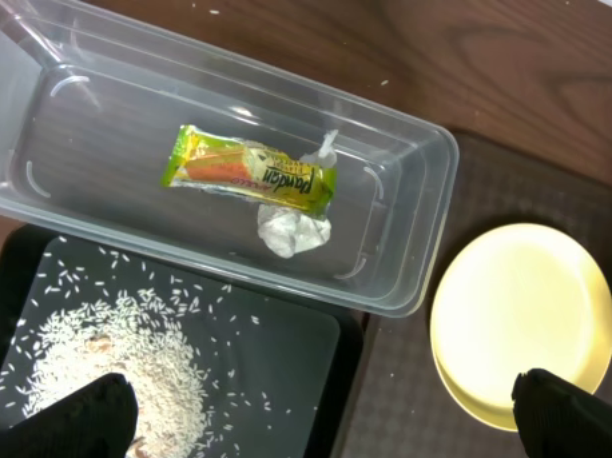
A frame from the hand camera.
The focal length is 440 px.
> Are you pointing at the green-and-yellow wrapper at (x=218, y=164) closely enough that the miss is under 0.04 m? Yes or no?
No
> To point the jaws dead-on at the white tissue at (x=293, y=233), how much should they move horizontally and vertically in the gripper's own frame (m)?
Left: 0.022 m, down: 0.073 m
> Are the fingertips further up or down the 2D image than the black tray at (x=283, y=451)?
Up
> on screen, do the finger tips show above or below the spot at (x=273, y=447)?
Above
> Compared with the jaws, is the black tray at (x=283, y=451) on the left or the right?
Left
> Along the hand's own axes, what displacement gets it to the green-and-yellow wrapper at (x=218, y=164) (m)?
Left: 0.079 m, down: 0.023 m, forward: 0.258 m
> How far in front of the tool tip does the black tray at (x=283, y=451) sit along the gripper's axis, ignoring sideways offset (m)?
0.180 m
